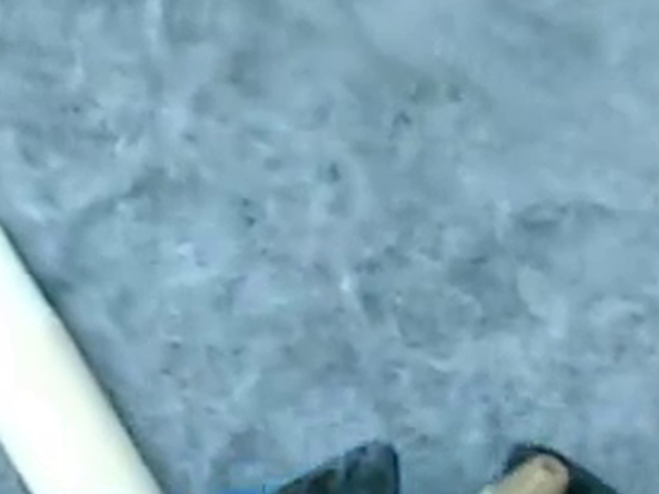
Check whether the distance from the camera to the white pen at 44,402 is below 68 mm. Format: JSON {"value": false}
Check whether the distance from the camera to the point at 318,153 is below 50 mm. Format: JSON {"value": false}
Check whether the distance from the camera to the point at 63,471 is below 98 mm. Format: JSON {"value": false}
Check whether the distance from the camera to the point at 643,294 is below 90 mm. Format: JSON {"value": false}
